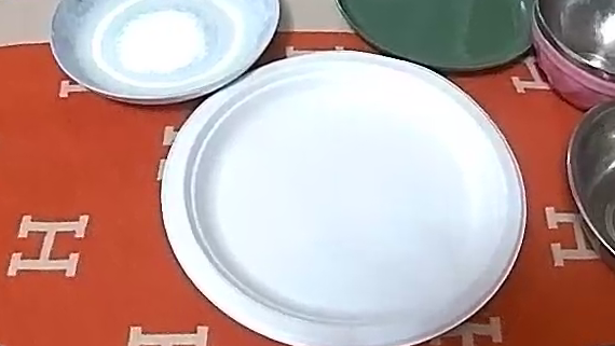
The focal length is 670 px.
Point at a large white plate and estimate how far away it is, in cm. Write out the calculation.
Position in the image: (343, 198)
Opposite edges: (161, 202), (525, 202)
Span in pixels = 525 - 161 = 364 px
Real span ~ 22.9 cm
Depth = focal length * real span / span in pixels = 670 * 22.9 / 364 = 42.2 cm
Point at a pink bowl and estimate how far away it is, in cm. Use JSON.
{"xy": [606, 38], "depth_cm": 47.5}
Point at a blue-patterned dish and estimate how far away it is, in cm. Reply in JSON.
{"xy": [166, 22], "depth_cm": 51.8}
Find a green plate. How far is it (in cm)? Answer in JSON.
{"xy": [437, 2], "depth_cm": 54.4}
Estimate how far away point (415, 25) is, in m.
0.526
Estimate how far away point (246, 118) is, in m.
0.456
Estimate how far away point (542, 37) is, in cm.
44.9
